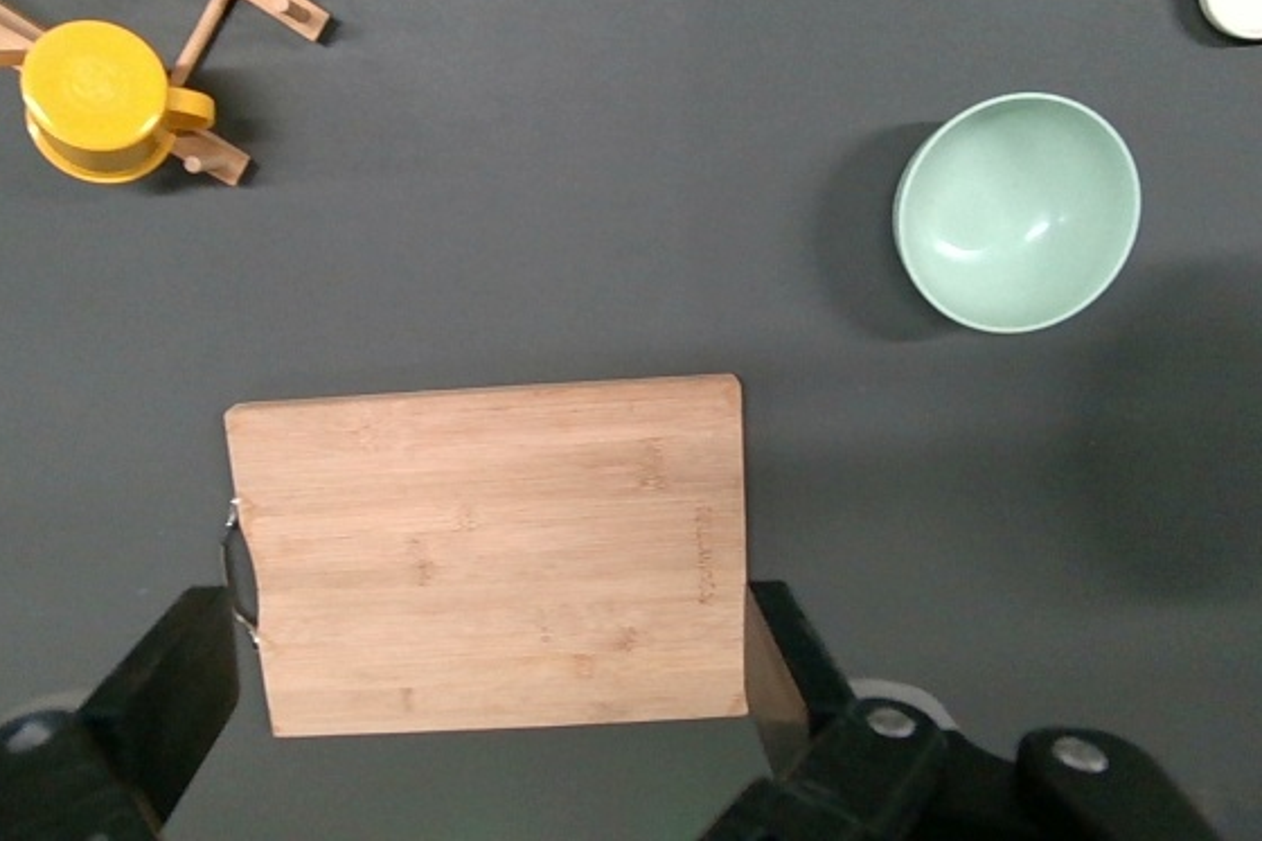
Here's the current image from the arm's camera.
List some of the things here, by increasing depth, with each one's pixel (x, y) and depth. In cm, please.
- yellow mug: [100, 104]; 43.7 cm
- light green bowl: [1017, 213]; 52.7 cm

